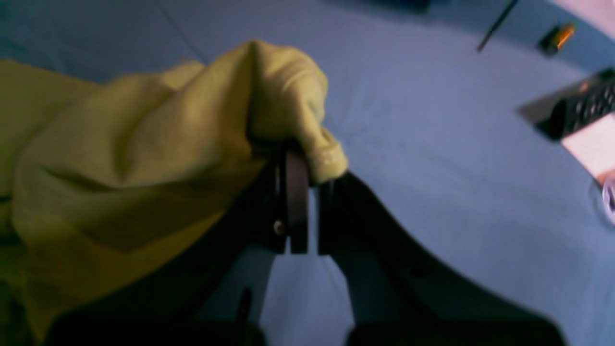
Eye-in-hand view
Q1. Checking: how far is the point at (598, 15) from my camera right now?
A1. 29.8cm.

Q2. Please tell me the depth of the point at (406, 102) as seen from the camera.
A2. 25.7cm.

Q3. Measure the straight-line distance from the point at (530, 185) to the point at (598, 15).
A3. 24.5cm.

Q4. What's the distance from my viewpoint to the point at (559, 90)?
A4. 26.8cm.

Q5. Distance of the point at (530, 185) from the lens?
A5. 23.8cm.

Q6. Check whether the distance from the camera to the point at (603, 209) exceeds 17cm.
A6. Yes.

